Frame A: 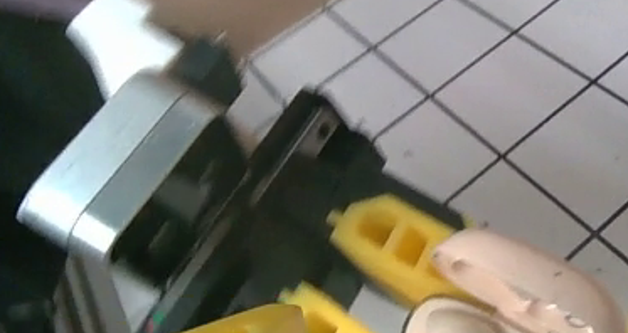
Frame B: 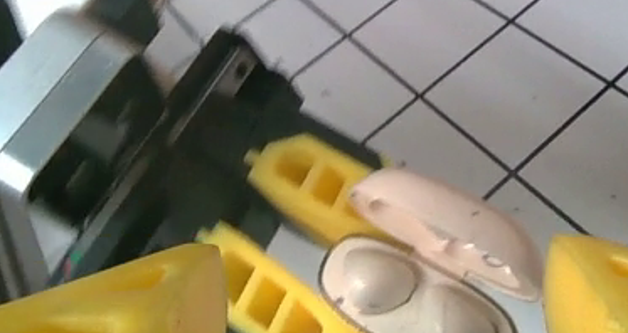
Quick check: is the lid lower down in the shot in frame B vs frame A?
No

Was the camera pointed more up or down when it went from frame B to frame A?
Up

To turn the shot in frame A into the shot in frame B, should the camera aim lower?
Yes

